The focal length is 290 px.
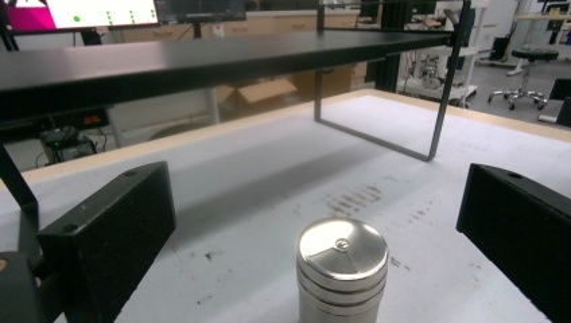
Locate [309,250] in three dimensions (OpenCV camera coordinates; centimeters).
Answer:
(1.0, 3.9, 12.9)

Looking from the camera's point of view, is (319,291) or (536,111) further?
(536,111)

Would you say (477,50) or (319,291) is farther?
(477,50)

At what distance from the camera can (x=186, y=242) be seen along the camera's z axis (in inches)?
9.70

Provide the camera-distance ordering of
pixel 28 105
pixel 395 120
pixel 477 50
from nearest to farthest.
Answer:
1. pixel 28 105
2. pixel 395 120
3. pixel 477 50

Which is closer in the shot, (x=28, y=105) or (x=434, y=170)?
(x=28, y=105)

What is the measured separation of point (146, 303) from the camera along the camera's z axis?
0.195 metres

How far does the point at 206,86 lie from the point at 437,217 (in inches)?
9.17

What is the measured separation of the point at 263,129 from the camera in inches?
18.67

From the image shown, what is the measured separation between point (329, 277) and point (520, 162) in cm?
37.1

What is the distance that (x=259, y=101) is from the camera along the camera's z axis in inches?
89.46

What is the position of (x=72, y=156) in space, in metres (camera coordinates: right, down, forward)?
(-0.960, -0.024, 1.302)

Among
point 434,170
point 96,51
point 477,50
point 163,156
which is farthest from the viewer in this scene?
point 477,50

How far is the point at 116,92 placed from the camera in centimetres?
13.5

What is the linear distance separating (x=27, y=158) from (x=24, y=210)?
2.189 m

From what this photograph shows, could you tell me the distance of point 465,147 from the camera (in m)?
0.403

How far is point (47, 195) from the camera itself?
314mm

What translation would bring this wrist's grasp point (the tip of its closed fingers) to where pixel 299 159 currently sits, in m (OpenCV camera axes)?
(0.008, -0.011, 0.266)

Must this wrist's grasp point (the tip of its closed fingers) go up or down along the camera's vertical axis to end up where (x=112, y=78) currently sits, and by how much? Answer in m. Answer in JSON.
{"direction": "up", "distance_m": 0.045}

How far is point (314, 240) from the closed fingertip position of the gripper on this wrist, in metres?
0.035

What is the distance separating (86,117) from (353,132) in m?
2.619

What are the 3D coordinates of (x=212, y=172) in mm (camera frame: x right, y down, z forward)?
(-89, 13, 353)

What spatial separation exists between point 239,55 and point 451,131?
0.397 meters

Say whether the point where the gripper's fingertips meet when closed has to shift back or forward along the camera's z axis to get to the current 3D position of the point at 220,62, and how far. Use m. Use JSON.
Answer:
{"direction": "forward", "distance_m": 0.049}

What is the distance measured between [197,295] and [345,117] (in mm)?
400

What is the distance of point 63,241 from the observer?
0.178 feet

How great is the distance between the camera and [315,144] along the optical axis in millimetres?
419
